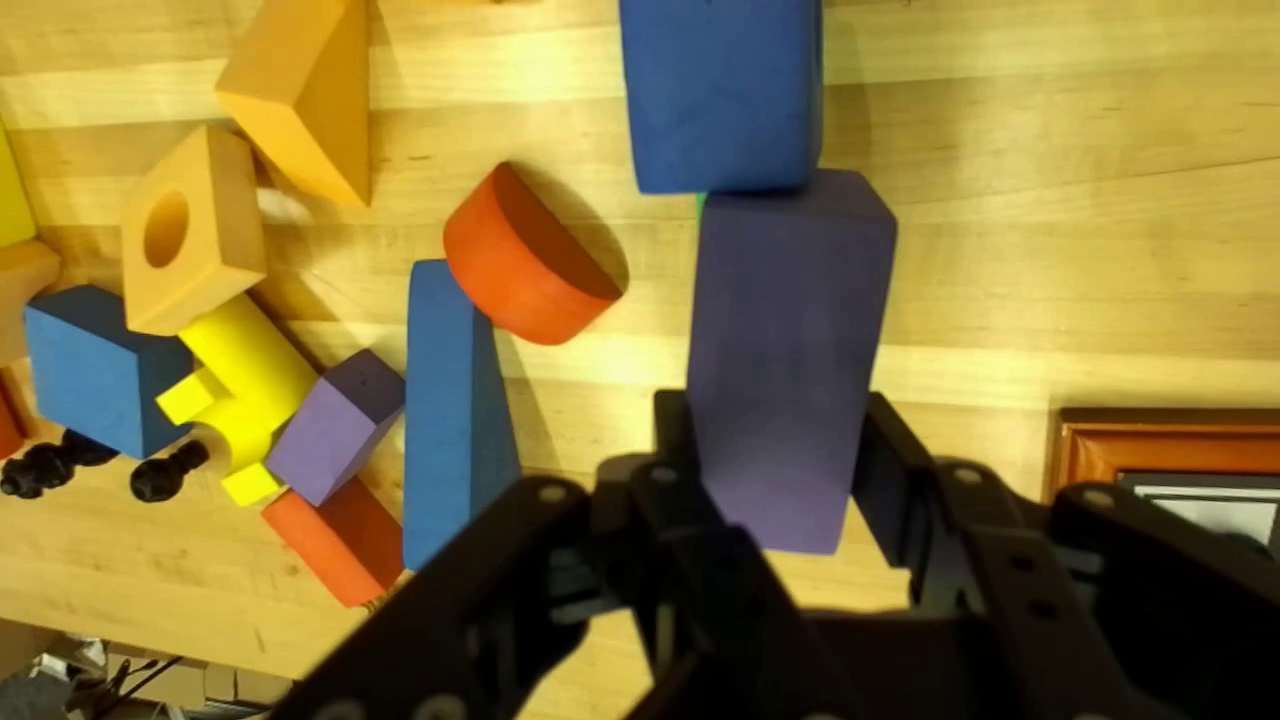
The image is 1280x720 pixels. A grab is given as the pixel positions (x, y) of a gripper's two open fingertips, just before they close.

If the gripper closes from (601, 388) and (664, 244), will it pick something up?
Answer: No

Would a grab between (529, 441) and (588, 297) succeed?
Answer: No

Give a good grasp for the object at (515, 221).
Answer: [[491, 158], [568, 347]]

